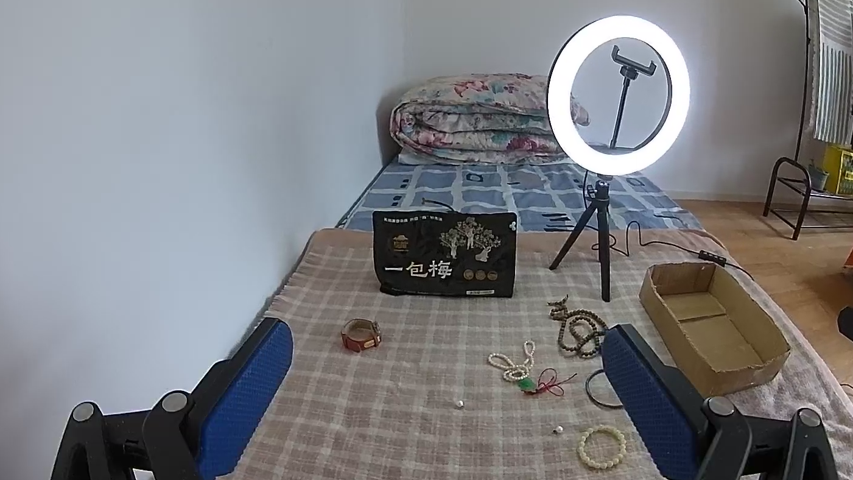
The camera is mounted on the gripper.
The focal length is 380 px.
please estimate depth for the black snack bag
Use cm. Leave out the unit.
61.7
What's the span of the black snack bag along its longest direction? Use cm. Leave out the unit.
23.7
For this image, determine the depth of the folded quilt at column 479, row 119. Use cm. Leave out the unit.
134.6
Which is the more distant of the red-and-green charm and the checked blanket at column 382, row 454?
red-and-green charm
